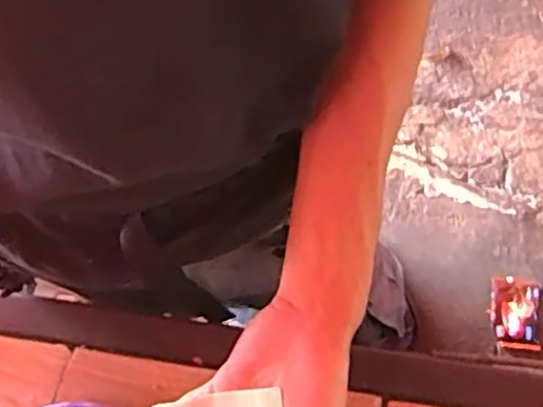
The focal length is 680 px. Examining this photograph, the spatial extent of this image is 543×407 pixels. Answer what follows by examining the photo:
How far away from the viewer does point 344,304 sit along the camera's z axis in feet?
1.424

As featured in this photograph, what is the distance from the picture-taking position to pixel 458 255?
1.423m

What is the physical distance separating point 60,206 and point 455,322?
110.2 centimetres

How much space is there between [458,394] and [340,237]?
0.210 metres

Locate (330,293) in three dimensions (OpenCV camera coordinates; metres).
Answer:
(0.039, 0.057, 0.436)

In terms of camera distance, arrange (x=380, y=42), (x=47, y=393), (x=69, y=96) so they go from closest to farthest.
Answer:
(x=69, y=96) → (x=380, y=42) → (x=47, y=393)

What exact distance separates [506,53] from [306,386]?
1.299 m

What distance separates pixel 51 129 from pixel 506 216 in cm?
125.7

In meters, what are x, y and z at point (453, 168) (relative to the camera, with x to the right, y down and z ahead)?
(0.403, -0.078, 1.466)

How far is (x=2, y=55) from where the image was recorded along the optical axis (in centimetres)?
26.9

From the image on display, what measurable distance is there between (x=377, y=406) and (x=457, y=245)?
92.6 cm

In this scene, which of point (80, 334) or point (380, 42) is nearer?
point (380, 42)

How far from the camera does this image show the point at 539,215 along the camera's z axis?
4.660ft

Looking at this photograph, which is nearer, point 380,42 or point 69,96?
point 69,96

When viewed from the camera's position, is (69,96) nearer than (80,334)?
Yes

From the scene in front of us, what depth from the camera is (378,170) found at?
426 mm

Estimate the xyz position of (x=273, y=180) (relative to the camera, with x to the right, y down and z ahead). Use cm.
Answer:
(0.2, -1.7, 46.8)

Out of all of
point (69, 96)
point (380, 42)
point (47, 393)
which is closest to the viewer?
point (69, 96)

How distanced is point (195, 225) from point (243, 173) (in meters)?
0.055

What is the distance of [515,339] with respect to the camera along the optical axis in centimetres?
135.3

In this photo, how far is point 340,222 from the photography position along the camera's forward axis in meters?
0.434

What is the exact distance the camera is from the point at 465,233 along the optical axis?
1.425m

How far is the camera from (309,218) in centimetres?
44.0
